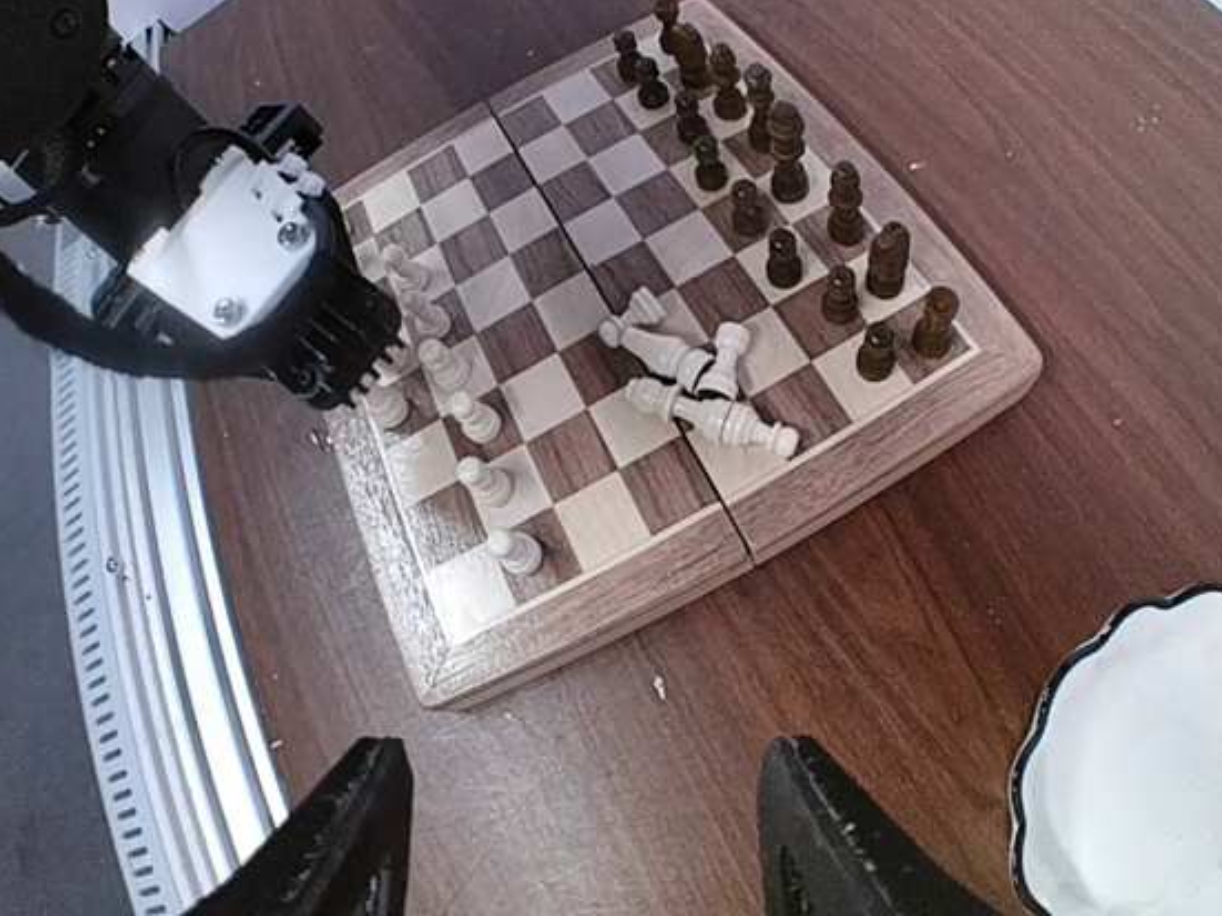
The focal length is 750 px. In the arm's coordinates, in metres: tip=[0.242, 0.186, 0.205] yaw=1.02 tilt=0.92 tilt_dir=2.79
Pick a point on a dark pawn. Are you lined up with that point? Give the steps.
Dark pawn: pixel (879, 349)
Where the gripper would land if lowered straight down: (717, 750)
Offset right in the picture ≈ 0.076 m
Offset up in the picture ≈ 0.135 m
Picture right, in the arm's axes = (cos(yaw), sin(yaw)) = (cos(1.02), sin(1.02)) = (0.523, 0.852)
Picture up, in the arm's axes = (-sin(yaw), cos(yaw)) = (-0.852, 0.523)
Move = offset right * picture right + offset up * picture up = 0.076 * (0.523, 0.852) + 0.135 * (-0.852, 0.523) = (-0.075, 0.135) m
New position = tip + move = (0.242, 0.186) + (-0.075, 0.135) = (0.167, 0.321) m
Distance to move = sqrt((-0.075)^2 + 0.135^2) = 0.154 m
Lined up (within 0.02 m)? 0.154 >= 0.02, so no
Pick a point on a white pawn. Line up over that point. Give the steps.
White pawn: pixel (480, 422)
Where the gripper would land if lowered straight down: (717, 750)
Offset right in the picture ≈ -0.083 m
Offset up in the picture ≈ 0.132 m
Picture right, in the arm's axes = (cos(yaw), sin(yaw)) = (cos(1.02), sin(1.02)) = (0.523, 0.852)
Picture up, in the arm's axes = (-sin(yaw), cos(yaw)) = (-0.852, 0.523)
Move = offset right * picture right + offset up * picture up = -0.083 * (0.523, 0.852) + 0.132 * (-0.852, 0.523) = (-0.156, -0.002) m
New position = tip + move = (0.242, 0.186) + (-0.156, -0.002) = (0.086, 0.184) m
Distance to move = sqrt((-0.156)^2 + (-0.002)^2) = 0.156 m
Lined up before the move (within 0.02 m)? 0.156 >= 0.02, so no
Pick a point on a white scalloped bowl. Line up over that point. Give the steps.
White scalloped bowl: pixel (1141, 784)
Where the gripper would land if lowered straight down: (717, 750)
Offset right in the picture ≈ 0.164 m
Offset up in the picture ≈ -0.040 m
Picture right, in the arm's axes = (cos(yaw), sin(yaw)) = (cos(1.02), sin(1.02)) = (0.523, 0.852)
Picture up, in the arm's axes = (-sin(yaw), cos(yaw)) = (-0.852, 0.523)
Move = offset right * picture right + offset up * picture up = 0.164 * (0.523, 0.852) + (-0.040) * (-0.852, 0.523) = (0.120, 0.119) m
New position = tip + move = (0.242, 0.186) + (0.120, 0.119) = (0.362, 0.305) m
Distance to move = sqrt(0.120^2 + 0.119^2) = 0.169 m
Lined up before the move (within 0.02 m)? 0.169 >= 0.02, so no
